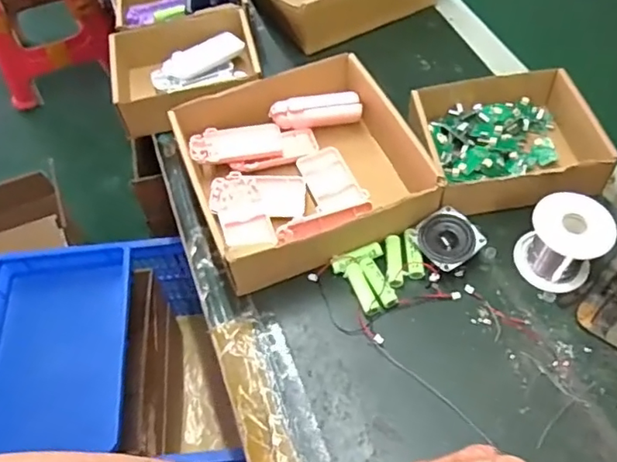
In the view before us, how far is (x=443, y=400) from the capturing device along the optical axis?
44.9cm

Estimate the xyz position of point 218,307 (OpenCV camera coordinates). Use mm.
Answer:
(-82, 70, 509)

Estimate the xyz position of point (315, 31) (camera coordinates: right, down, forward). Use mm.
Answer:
(8, -240, 672)

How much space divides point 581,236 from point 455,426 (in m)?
0.188

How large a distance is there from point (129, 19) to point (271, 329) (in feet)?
1.506

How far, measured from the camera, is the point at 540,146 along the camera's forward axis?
571mm

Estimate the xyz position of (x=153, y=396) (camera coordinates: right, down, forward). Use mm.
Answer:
(-270, 288, 972)

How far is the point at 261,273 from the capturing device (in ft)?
1.613

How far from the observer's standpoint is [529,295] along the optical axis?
1.614 feet

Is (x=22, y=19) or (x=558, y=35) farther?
(x=22, y=19)

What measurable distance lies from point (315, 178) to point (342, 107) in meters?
0.086

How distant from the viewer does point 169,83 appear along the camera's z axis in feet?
2.196

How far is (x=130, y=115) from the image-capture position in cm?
60.1

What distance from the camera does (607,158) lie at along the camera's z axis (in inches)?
20.02

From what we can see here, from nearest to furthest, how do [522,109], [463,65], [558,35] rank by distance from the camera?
[522,109] → [463,65] → [558,35]

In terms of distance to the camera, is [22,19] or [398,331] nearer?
[398,331]

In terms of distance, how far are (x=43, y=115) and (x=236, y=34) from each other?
3.852 ft

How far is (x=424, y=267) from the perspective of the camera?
507mm

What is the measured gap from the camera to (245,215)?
0.543 m

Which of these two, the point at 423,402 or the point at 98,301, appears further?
the point at 98,301

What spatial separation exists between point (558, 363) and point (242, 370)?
0.858 feet

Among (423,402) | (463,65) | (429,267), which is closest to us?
(423,402)

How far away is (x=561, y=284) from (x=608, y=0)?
0.612 m
